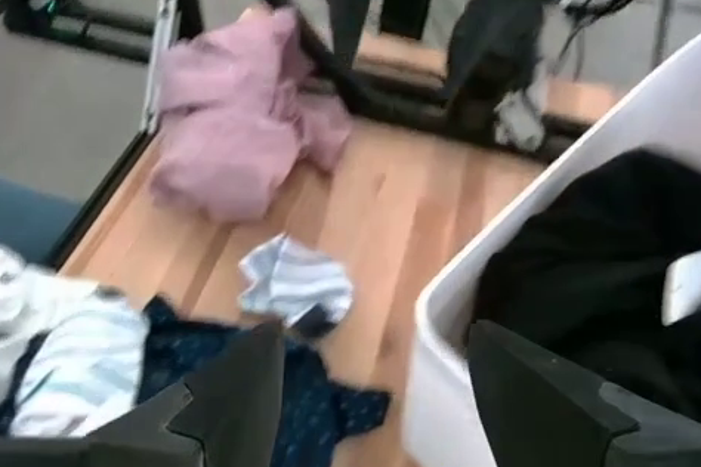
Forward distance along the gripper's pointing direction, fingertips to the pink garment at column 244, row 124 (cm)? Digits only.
36.9
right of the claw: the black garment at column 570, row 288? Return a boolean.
True
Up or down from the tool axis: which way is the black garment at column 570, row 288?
down
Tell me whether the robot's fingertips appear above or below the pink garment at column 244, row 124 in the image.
Below
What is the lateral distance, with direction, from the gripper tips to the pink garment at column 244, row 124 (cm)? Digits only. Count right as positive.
-8.9
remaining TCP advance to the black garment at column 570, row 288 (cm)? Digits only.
12.8
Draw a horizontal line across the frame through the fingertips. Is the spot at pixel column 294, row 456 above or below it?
Below
